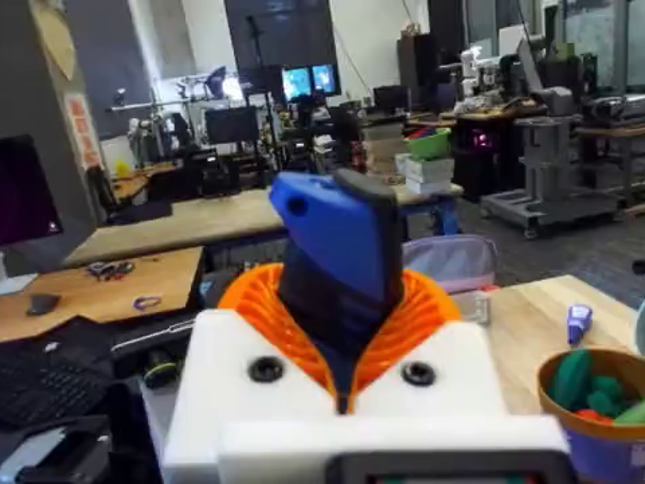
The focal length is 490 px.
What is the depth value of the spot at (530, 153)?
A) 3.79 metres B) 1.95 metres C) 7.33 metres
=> A
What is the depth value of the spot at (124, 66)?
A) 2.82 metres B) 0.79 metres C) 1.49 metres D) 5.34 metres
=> D
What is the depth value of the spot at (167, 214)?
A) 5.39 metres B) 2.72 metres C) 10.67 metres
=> B
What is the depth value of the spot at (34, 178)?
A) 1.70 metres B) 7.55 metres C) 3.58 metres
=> A
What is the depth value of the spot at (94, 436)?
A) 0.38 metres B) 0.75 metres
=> A
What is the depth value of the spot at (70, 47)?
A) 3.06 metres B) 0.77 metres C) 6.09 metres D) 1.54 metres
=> A
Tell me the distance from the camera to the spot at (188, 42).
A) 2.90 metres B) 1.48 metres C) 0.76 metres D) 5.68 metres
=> D
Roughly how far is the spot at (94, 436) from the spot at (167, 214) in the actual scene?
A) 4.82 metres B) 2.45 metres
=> B
